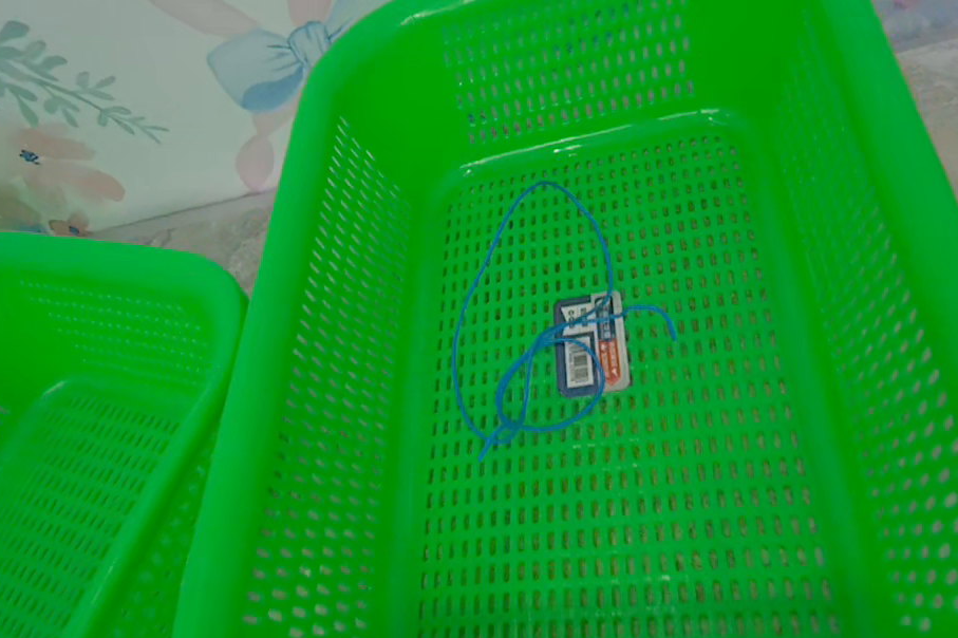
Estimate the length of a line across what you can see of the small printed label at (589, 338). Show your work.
True span: about 5.0 cm
Edges: (586, 297), (595, 392)
Apparent span = sqrt((595 - 586)^2 + (392 - 297)^2) = 95 px
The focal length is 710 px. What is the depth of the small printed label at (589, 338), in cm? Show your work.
Distance from the camera = focal length * true span / apparent span = 710 * 5.0 / 95 = 37.4 cm
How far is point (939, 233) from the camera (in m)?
0.236
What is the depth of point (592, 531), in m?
0.311
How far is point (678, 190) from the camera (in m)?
0.396
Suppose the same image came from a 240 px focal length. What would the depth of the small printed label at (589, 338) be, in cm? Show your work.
Distance from the camera = focal length * true span / apparent span = 240 * 5.0 / 95 = 12.6 cm
